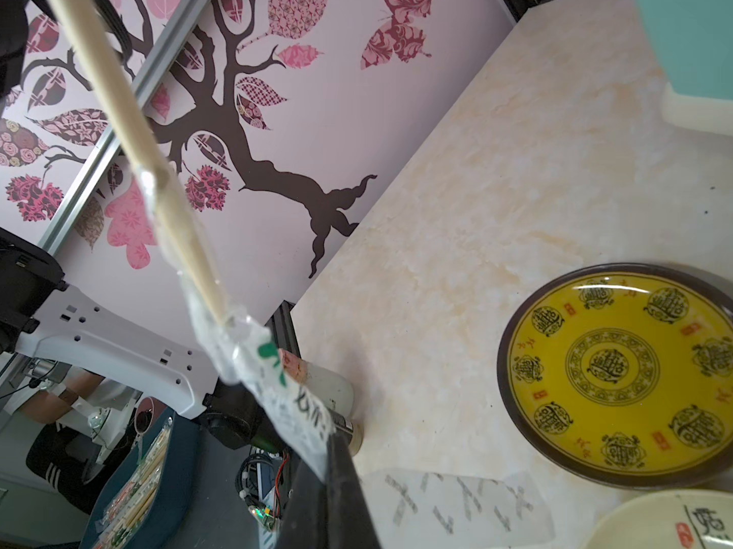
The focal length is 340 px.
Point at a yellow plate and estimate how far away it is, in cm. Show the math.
Pixel: (639, 376)
Opposite edges: (636, 264), (636, 487)
Size in pixels = 487 − 264 = 223 px
True size ≈ 14.2 cm
Distance = focal length × true size / size in pixels = 340 × 14.2 / 223 = 21.7 cm
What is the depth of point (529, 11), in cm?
61.4
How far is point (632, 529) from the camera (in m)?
0.192
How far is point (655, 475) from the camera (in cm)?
19.7
